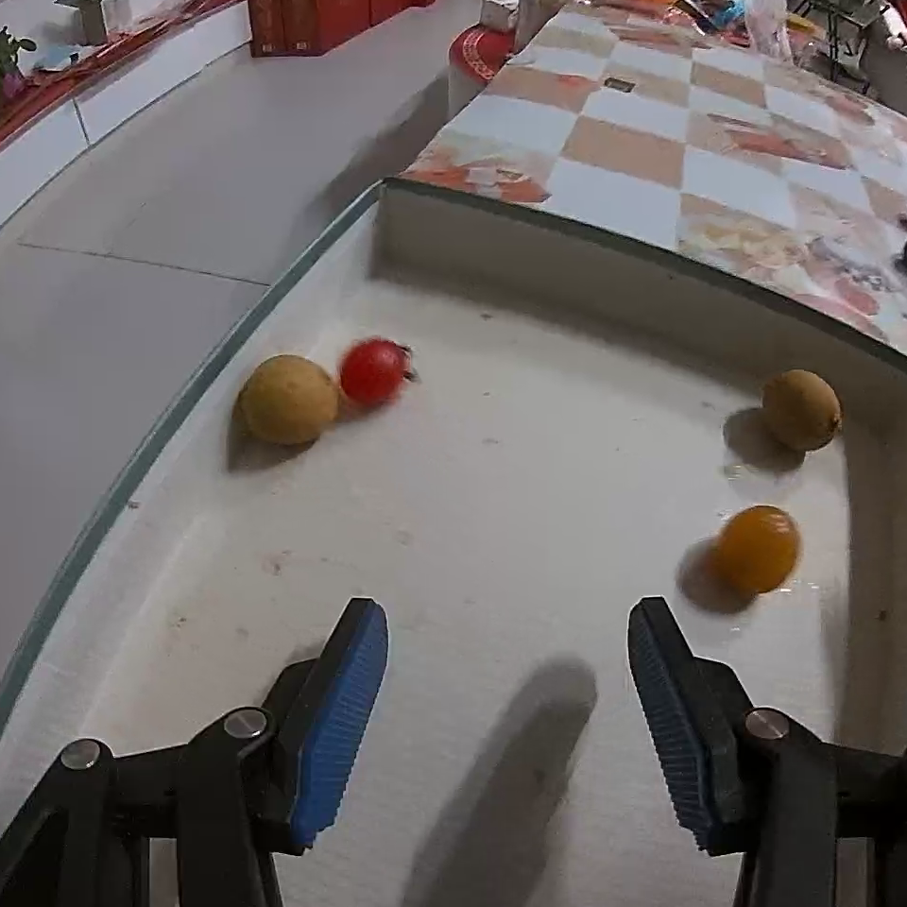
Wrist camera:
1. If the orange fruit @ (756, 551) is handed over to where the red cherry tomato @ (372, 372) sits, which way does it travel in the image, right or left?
Left
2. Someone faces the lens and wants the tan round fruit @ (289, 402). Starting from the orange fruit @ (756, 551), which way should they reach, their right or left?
Right
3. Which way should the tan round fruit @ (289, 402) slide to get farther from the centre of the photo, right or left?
Left
